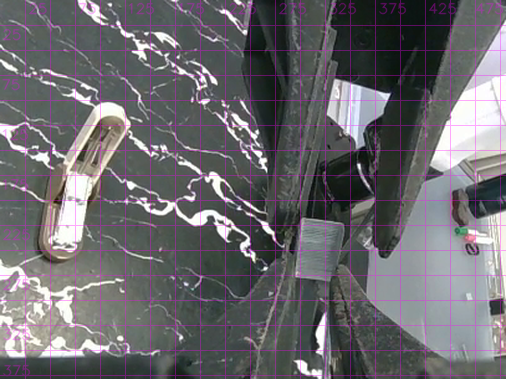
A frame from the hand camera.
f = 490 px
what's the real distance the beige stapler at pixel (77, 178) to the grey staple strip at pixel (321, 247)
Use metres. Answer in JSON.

{"value_m": 0.258}

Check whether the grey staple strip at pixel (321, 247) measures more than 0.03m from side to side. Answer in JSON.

{"value": false}

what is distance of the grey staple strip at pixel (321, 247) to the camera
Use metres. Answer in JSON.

{"value_m": 0.144}

